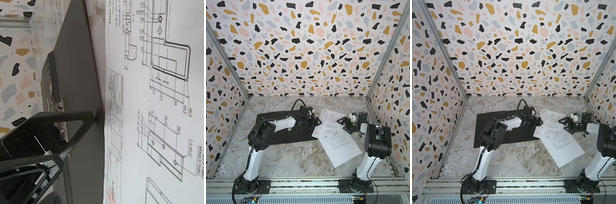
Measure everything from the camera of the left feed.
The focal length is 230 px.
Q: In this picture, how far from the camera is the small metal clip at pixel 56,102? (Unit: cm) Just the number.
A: 50.4
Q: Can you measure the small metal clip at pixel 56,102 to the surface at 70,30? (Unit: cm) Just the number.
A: 16.8
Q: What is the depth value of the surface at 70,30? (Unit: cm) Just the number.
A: 37.4
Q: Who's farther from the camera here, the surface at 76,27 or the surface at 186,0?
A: surface at 76,27
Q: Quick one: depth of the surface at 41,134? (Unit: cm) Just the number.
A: 33.2
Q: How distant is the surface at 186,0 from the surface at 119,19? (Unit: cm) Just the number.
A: 9.9
